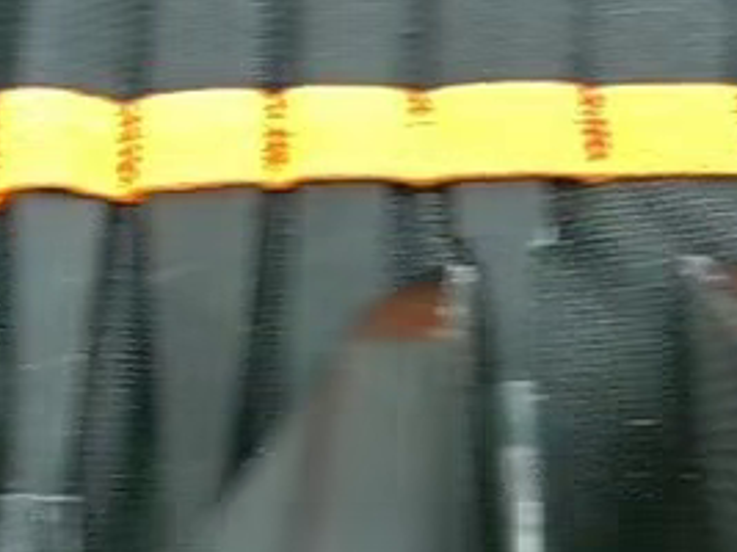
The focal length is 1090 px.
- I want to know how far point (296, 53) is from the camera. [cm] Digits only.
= 10.7
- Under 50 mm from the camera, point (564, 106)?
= Nope
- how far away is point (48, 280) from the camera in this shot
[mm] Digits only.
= 100
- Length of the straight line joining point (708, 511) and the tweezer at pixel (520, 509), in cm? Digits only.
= 1.6
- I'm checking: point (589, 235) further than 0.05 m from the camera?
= Yep
